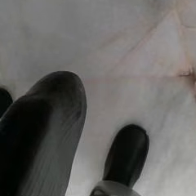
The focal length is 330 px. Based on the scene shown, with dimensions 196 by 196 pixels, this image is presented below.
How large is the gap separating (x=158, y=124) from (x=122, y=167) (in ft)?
0.351

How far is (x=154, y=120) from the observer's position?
2.129 feet

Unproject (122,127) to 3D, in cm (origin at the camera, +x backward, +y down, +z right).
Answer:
(-66.2, 5.7, 4.9)

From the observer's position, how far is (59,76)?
99 mm

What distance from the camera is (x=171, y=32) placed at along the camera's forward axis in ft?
2.093

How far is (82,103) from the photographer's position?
0.104 metres

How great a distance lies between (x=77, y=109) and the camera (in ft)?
0.321

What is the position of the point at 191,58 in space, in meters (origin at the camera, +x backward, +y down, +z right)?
(-0.632, -0.078, 0.185)

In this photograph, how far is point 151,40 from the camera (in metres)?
0.646

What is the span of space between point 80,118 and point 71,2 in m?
0.610

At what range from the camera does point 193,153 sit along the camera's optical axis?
0.636m

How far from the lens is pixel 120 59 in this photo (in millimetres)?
659

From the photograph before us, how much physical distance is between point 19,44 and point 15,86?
0.283 feet

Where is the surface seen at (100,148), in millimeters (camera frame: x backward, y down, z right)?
(-671, 98, 7)

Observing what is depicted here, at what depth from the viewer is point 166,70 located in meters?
0.642

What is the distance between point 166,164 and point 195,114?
4.43 inches

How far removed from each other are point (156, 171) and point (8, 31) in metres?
0.415
